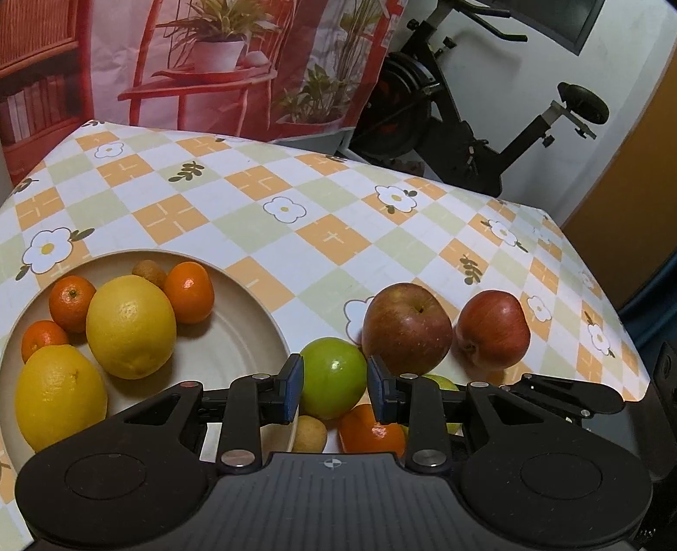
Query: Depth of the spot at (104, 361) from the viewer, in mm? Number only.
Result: 135
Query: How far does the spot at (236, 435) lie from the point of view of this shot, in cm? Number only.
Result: 6.8
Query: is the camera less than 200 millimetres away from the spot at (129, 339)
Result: Yes.
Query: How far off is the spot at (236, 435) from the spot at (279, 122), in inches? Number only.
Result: 41.1
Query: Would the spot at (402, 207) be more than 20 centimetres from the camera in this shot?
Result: Yes.
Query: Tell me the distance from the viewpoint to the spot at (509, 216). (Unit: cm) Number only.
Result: 49.8
